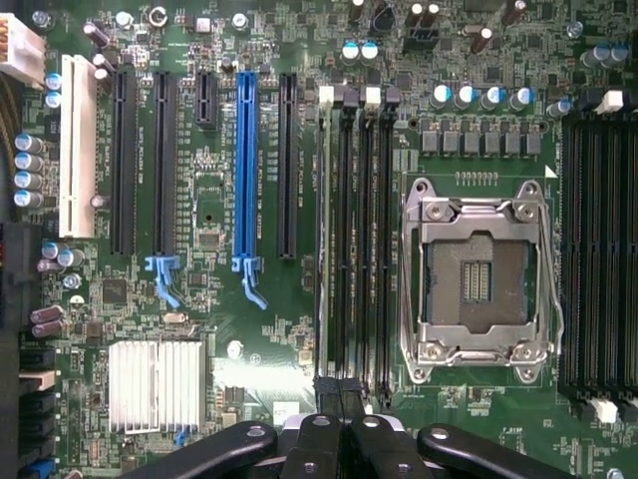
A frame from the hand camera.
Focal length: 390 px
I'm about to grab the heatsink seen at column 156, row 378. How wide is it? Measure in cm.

4.6 cm

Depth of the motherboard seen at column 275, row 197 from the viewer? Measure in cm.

20.0 cm

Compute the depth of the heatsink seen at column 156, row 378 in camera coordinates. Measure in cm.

18.9 cm

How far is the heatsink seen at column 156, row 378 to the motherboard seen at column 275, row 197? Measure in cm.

10.6 cm

